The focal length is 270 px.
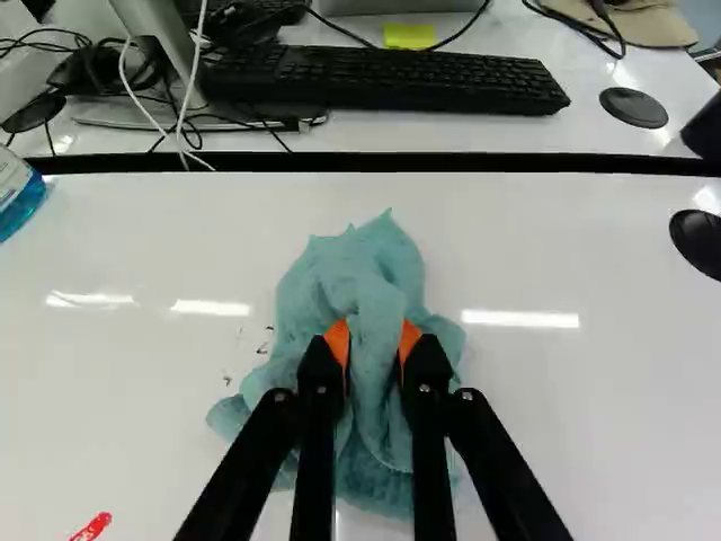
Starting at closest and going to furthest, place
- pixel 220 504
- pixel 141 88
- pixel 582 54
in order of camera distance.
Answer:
pixel 220 504, pixel 141 88, pixel 582 54

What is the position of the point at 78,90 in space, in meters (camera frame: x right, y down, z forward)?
(-0.378, -0.245, 0.327)

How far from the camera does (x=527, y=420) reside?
0.185m

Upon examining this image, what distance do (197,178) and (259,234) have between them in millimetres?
111

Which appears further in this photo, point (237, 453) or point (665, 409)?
point (665, 409)

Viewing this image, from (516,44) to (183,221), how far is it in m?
0.547

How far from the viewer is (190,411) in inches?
7.29

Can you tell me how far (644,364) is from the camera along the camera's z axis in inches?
7.94

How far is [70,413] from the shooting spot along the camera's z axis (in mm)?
182

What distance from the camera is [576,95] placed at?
0.355m

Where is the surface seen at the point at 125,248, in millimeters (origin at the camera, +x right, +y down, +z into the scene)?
(-230, -30, 248)

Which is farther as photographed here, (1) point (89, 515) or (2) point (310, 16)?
(2) point (310, 16)

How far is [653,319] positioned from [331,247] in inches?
10.72

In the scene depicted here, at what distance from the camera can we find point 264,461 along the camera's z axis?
102 mm

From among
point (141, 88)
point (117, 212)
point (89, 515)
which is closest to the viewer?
point (89, 515)

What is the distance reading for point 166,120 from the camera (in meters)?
0.319

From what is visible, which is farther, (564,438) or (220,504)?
(564,438)

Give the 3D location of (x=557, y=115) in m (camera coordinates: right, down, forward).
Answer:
(0.235, -0.209, 0.334)

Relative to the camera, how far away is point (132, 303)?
0.222 metres

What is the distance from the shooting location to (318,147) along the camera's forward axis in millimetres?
308

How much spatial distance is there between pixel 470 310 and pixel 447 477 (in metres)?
0.150

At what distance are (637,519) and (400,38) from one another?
600mm

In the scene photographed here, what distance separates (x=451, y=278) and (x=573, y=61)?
1.438ft
